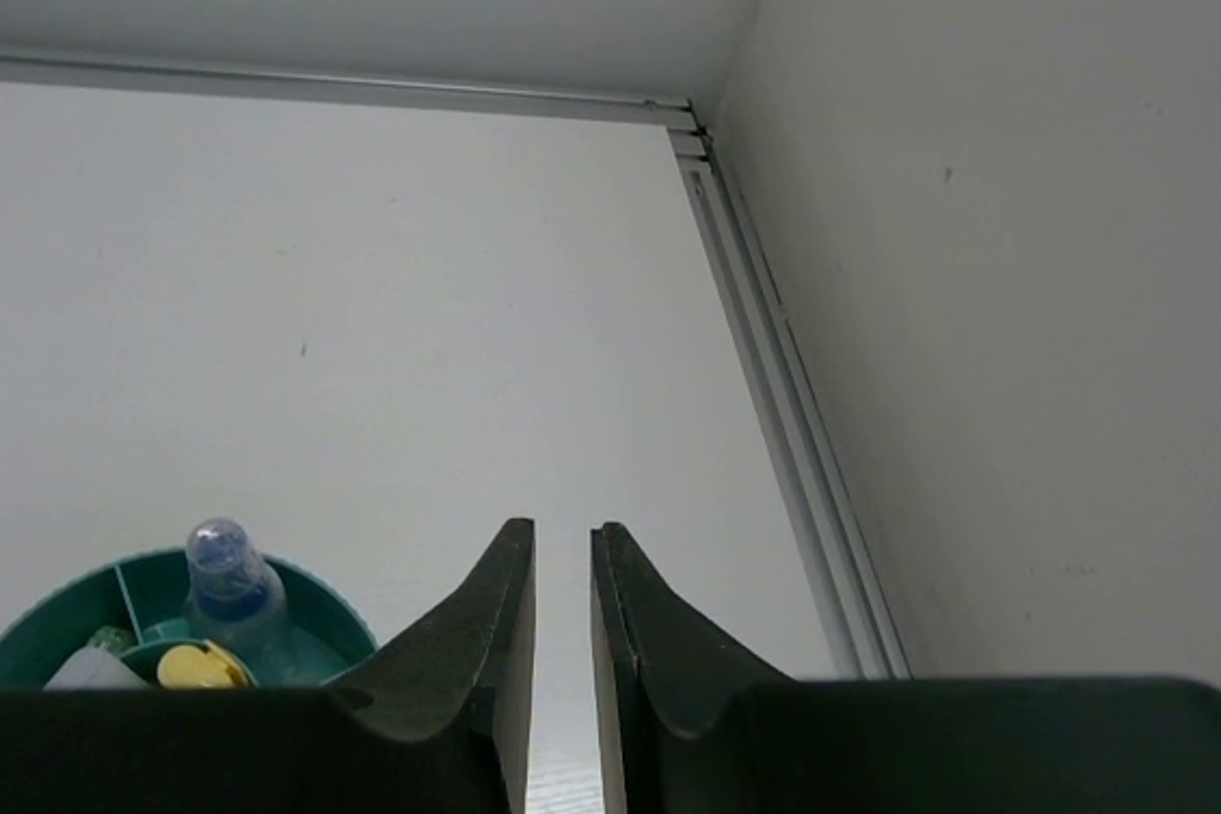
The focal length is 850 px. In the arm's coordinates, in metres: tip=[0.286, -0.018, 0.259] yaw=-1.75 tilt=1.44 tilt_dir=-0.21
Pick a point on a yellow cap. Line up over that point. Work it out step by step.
Yellow cap: at (184, 668)
Spot straight below the gripper: (446, 801)
Gap right in the picture ≈ -0.088 m
Gap up in the picture ≈ 0.011 m
Picture right, in the arm's axes = (cos(yaw), sin(yaw)) = (cos(-1.75), sin(-1.75)) = (-0.178, -0.984)
Picture up, in the arm's axes = (-sin(yaw), cos(yaw)) = (0.984, -0.178)
Move = gap right × picture right + gap up × picture up = -0.088 × (-0.178, -0.984) + 0.011 × (0.984, -0.178) = (0.026, 0.085) m
Target = tip + move = (0.286, -0.018) + (0.026, 0.085) = (0.312, 0.067) m
Distance to move = √(0.026² + 0.085²) = 0.089 m
Lined up before moving (within 0.02 m)? 0.089 ≥ 0.02, so no
